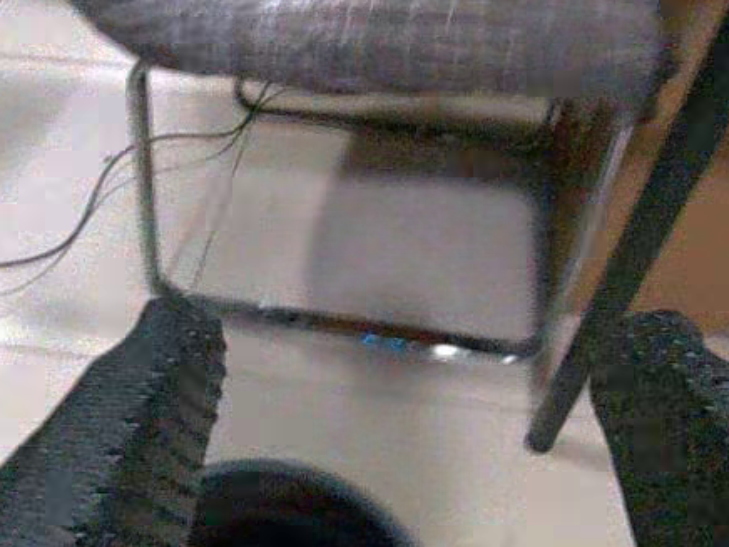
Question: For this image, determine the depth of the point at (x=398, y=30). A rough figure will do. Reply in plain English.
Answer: The point at (x=398, y=30) sits about 517mm away.

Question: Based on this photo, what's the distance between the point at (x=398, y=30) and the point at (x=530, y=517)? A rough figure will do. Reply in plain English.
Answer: About 519mm apart.

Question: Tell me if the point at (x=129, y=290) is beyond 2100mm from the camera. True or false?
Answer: false

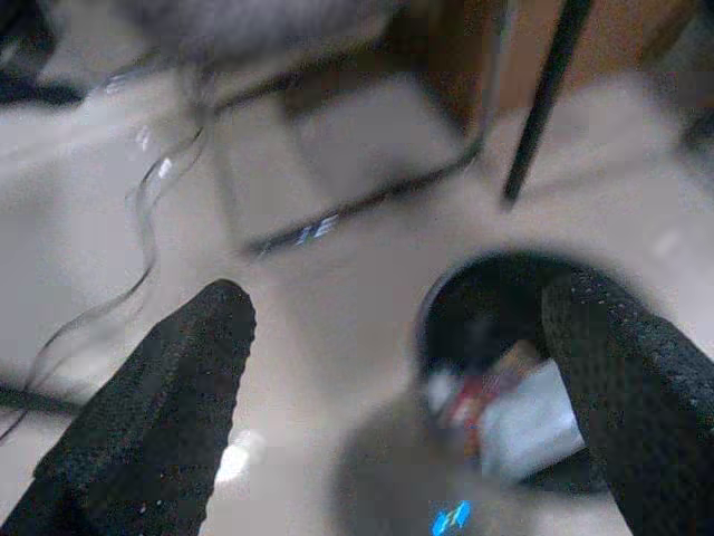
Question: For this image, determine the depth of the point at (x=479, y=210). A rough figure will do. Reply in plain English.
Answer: The point at (x=479, y=210) sits about 850mm away.

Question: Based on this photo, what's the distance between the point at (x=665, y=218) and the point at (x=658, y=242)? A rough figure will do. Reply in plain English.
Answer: About 55mm apart.

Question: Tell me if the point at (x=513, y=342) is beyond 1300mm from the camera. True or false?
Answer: false

